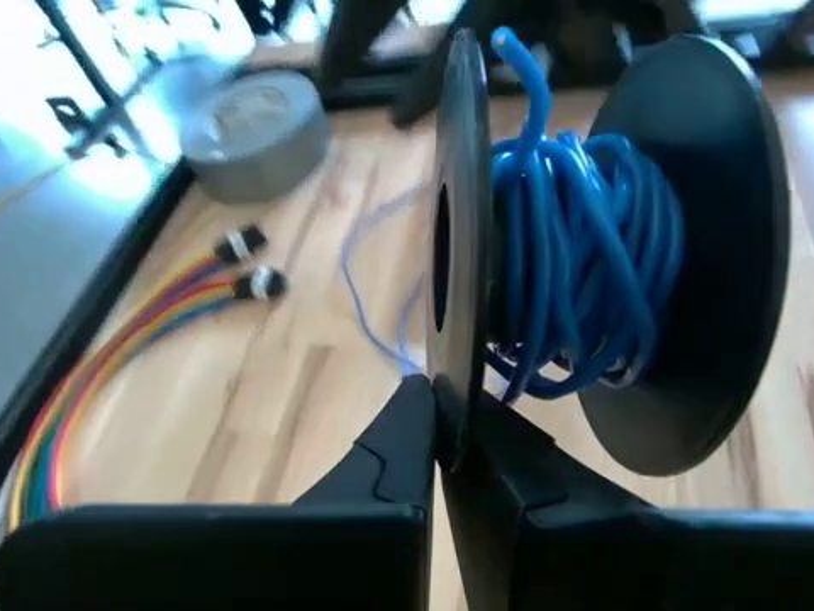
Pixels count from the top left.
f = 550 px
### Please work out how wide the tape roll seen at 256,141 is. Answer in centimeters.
It measures about 12.9 cm.

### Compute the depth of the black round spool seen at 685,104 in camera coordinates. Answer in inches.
The black round spool seen at 685,104 sits about 3.8 in away.

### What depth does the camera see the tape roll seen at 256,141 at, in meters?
Around 0.474 m.

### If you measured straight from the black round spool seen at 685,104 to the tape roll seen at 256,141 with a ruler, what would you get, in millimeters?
Estimated: 424 mm.

